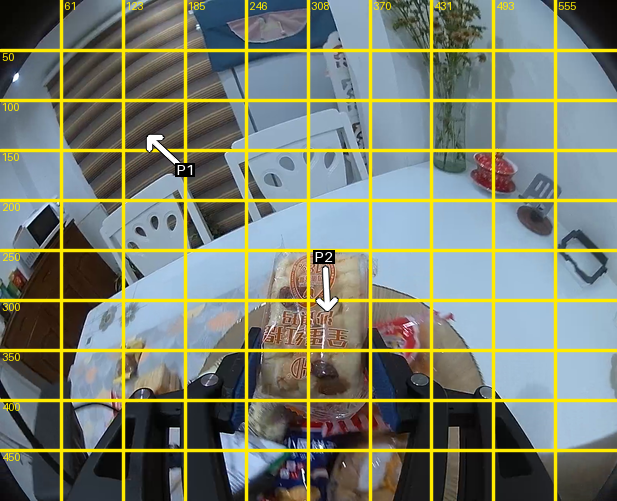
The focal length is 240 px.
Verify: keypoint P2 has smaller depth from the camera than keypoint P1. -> Yes.
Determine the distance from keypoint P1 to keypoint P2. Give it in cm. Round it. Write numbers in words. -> One hundred seventy-five centimetres.
